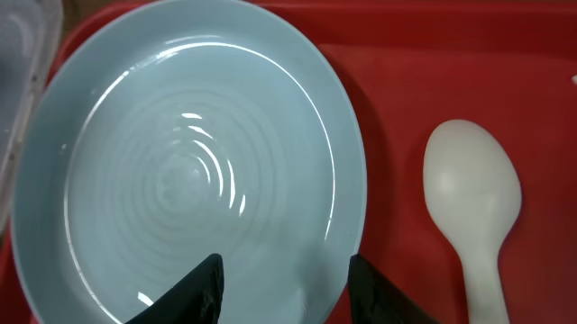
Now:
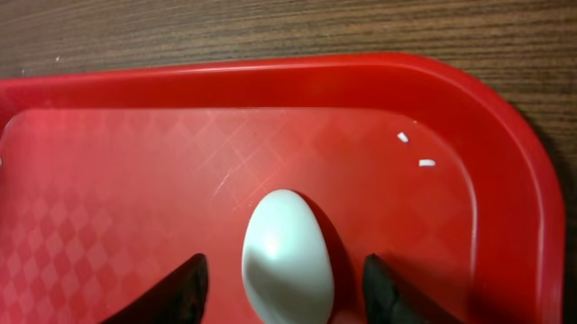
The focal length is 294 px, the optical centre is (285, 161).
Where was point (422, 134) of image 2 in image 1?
out of view
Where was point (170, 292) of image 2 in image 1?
on the gripper
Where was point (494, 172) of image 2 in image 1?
out of view
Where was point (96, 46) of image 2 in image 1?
out of view
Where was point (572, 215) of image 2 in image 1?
out of view
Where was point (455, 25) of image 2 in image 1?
out of view
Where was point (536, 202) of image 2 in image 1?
out of view
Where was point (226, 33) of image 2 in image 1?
out of view
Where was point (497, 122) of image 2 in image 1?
out of view
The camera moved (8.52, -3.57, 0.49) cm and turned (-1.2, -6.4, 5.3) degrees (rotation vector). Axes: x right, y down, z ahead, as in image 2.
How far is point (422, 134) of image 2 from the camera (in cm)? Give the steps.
In image 1: out of view, so can't triangulate
Depth ≈ 9.8 cm
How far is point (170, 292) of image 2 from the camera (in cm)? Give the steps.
In image 1: it moves with the camera, so can't triangulate
Depth ≈ 6.6 cm
